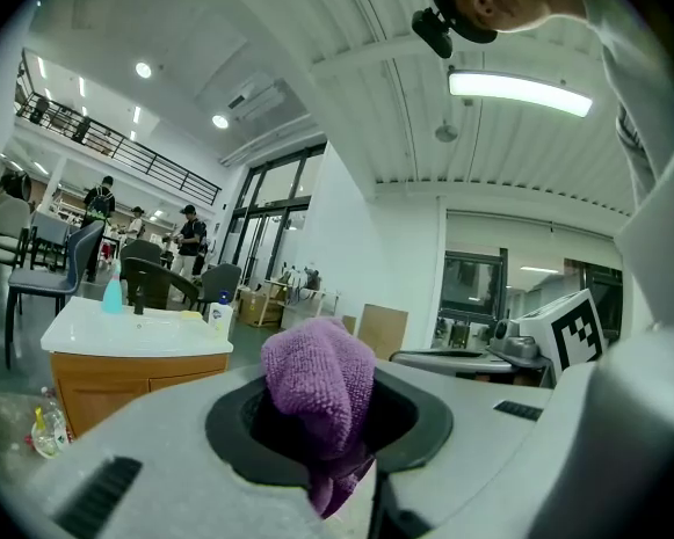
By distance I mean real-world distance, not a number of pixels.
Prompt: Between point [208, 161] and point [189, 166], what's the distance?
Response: 2.2 feet

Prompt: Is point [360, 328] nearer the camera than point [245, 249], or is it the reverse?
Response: point [360, 328]

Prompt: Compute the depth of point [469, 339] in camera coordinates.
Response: 6.6 feet

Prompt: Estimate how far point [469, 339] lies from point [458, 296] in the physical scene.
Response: 2.0 feet

